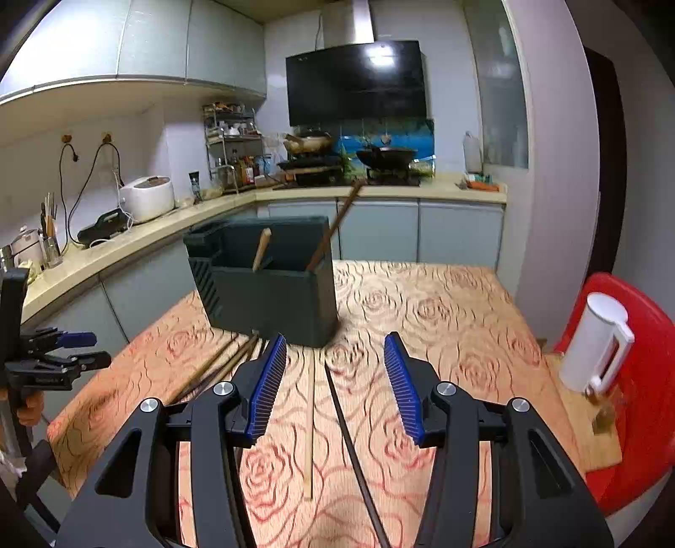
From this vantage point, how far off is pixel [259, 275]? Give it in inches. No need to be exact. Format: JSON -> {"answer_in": 12}
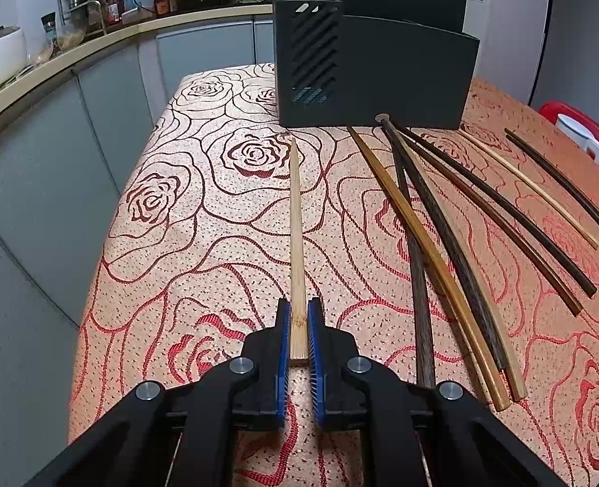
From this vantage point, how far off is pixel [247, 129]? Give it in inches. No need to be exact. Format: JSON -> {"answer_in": 11}
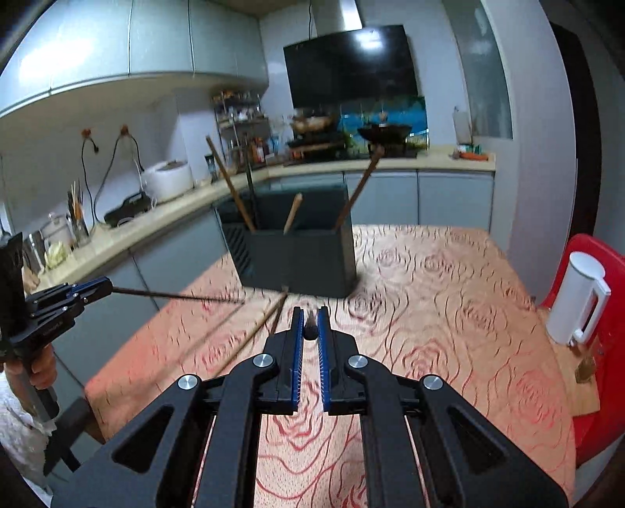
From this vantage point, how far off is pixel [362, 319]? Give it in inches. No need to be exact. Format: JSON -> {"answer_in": 13}
